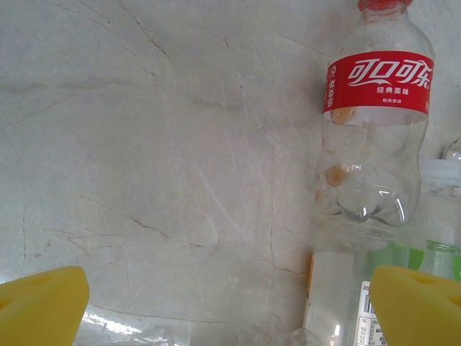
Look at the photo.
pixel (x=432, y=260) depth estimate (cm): 18.9
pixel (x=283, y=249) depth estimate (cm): 20.4
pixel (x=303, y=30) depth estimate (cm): 19.8
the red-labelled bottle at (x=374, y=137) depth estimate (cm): 16.3
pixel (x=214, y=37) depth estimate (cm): 17.6
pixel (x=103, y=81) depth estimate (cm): 15.6
